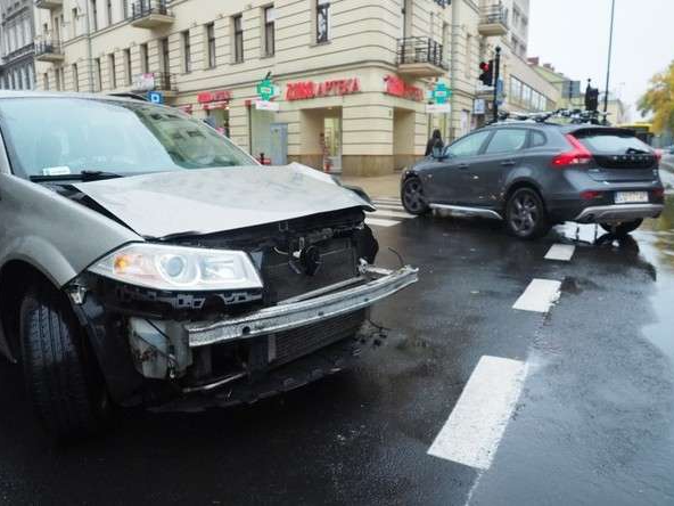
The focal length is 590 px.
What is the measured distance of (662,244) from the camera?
8.49 meters

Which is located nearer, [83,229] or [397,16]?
[83,229]

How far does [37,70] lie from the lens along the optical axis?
151 ft

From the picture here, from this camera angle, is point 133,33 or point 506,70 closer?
point 133,33

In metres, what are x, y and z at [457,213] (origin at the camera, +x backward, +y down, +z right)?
(-11.69, -0.78, 2.39)

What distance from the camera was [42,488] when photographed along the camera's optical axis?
254 cm

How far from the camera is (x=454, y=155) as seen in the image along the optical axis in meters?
10.1

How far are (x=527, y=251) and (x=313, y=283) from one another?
5.54m

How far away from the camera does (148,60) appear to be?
3363cm

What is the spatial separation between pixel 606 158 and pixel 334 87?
1722cm

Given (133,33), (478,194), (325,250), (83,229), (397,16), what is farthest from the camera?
(133,33)

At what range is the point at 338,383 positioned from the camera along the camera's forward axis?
361 centimetres

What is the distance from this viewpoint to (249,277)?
2616 millimetres

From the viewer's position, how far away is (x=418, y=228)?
993 centimetres

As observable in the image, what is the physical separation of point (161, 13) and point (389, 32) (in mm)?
13942

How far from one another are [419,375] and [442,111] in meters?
17.7

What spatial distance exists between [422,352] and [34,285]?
251cm

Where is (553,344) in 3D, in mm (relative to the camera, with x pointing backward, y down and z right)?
(-4308, 672, 1591)

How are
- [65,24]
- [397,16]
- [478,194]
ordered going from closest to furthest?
[478,194] → [397,16] → [65,24]

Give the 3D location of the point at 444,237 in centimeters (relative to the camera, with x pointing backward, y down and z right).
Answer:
(-902, -24, 165)

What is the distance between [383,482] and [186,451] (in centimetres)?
97

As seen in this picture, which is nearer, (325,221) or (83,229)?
(83,229)

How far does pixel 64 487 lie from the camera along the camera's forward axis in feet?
8.36
